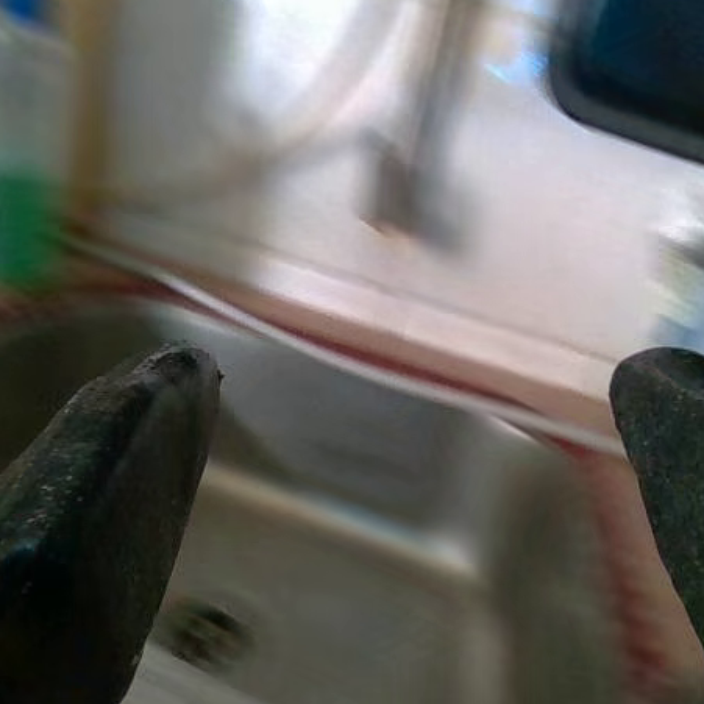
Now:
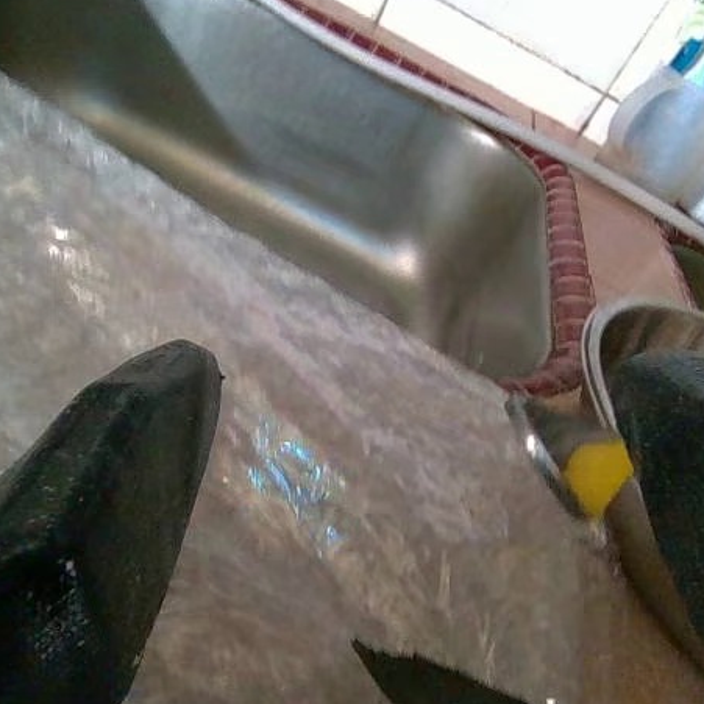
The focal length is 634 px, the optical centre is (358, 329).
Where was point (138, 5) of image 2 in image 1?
hidden
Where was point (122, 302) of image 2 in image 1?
out of view
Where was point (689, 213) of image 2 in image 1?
out of view
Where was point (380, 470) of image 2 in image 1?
out of view
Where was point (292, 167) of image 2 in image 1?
[330, 475]
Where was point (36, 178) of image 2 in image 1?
out of view
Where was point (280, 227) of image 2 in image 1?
[325, 535]
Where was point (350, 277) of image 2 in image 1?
[401, 578]
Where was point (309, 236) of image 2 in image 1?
[355, 539]
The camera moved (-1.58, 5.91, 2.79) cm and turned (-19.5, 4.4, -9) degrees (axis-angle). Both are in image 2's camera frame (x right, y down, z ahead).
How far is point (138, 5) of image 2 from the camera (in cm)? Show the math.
Match in image 1: hidden, so can't triangulate
Depth ≈ 45.0 cm
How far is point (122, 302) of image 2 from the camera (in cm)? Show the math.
Match in image 1: out of view, so can't triangulate
Depth ≈ 12.2 cm
